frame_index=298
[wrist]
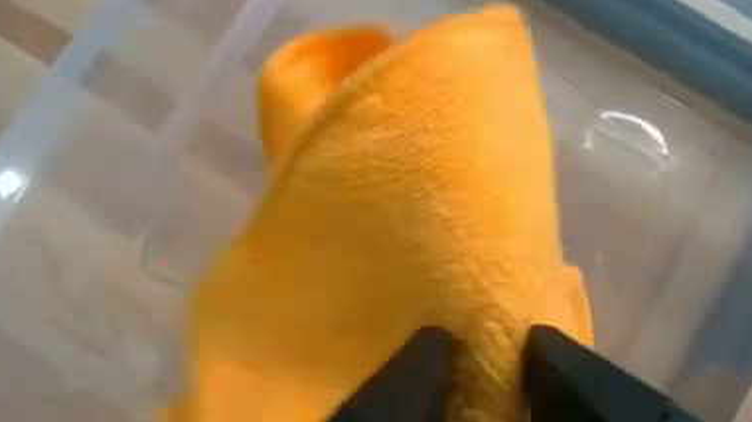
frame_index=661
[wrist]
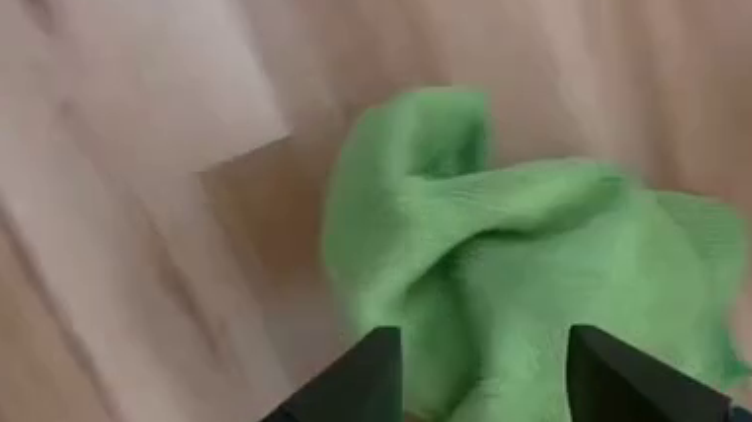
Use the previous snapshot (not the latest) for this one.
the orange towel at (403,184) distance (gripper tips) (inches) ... 1.3
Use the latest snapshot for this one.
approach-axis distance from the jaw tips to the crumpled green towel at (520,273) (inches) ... 2.2
